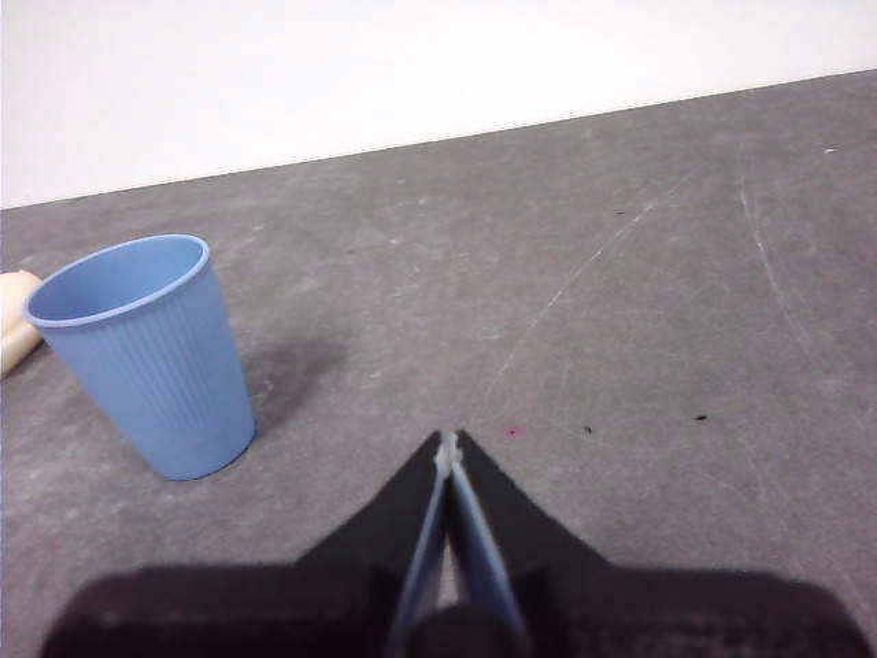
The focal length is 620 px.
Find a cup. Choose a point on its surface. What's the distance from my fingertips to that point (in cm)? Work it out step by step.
Where the fingertips would meet: pixel (448, 446), depth ≈ 13.4 cm
Cup: pixel (132, 314), depth ≈ 24.2 cm
Ahead = object depth - fingertip depth = 24.2 - 13.4 = 10.8 cm
Right of the fingertips ≈ -12.4 cm
Down from the fingertips ≈ -3.1 cm
Distance = sqrt(ahead^2 + right^2 + down^2) = sqrt(10.8^2 + (-12.4)^2 + (-3.1)^2) = 16.7 cm
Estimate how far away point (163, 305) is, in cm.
25.1
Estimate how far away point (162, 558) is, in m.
0.277
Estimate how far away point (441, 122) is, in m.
0.733
